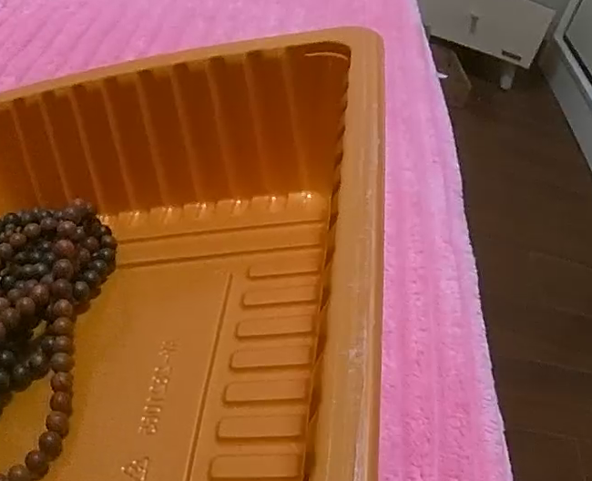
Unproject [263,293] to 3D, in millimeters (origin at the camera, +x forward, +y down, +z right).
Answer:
(250, 20, -12)

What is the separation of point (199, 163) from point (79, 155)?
0.057 m

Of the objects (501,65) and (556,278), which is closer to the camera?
(556,278)

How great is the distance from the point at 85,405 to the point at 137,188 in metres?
0.112

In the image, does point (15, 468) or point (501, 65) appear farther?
point (501, 65)

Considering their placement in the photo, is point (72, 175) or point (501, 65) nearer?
point (72, 175)

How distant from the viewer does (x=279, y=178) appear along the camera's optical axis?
0.292m

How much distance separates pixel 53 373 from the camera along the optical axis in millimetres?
233

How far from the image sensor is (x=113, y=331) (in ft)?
0.817

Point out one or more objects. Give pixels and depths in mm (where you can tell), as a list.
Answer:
- pink bedspread [22, 25]: 462 mm
- long brown bead necklace [13, 298]
- orange plastic tray [348, 307]: 149 mm

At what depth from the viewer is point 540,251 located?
1302 mm

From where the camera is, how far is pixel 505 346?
1.092 m

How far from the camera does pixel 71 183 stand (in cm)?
30.4

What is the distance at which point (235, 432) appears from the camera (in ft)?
0.669

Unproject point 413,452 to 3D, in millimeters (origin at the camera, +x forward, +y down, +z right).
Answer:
(268, 87, 49)

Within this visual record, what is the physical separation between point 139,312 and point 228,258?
0.136 ft

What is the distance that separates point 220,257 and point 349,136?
8.8 centimetres

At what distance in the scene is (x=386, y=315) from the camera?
0.321 meters
